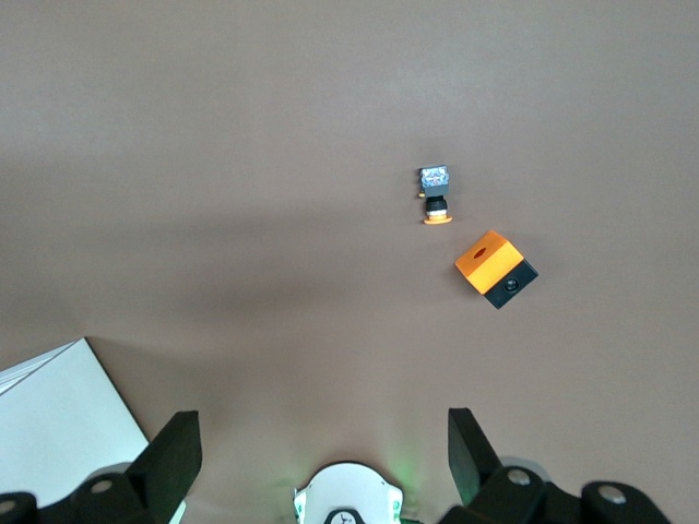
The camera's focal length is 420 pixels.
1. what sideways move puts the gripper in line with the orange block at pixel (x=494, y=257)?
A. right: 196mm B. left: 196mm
A
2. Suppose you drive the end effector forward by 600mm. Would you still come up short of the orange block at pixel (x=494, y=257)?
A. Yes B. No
B
